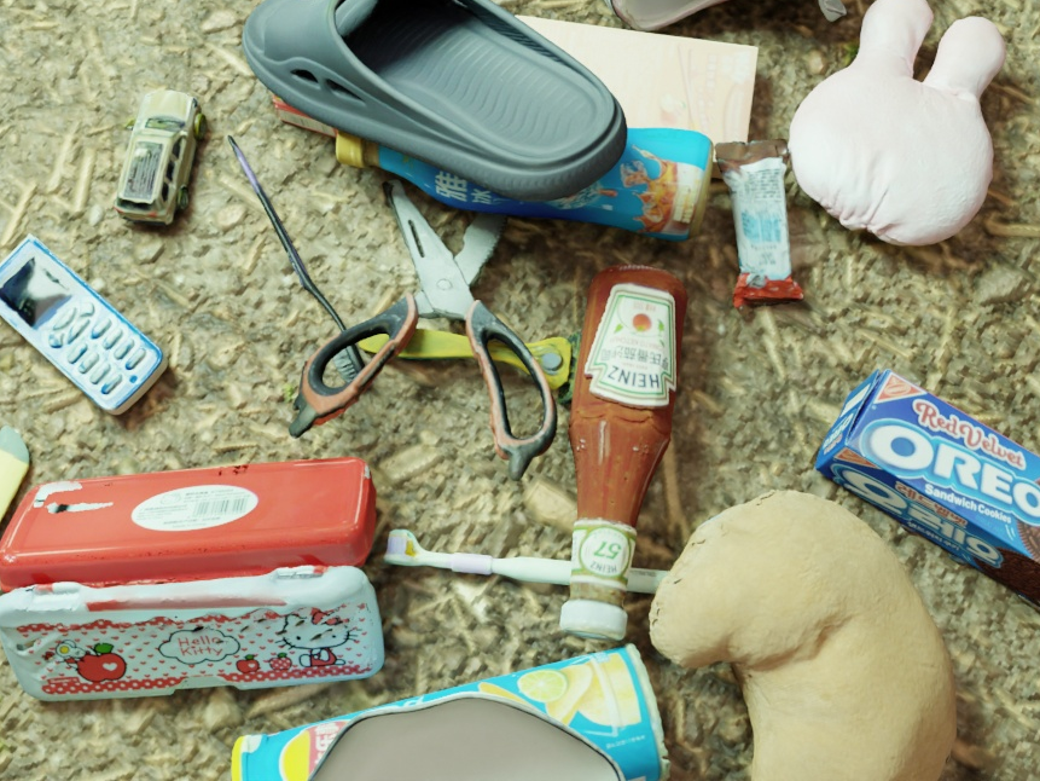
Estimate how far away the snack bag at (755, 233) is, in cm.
65.9
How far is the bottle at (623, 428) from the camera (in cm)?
60.9
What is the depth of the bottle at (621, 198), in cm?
65.6
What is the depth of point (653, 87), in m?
0.69
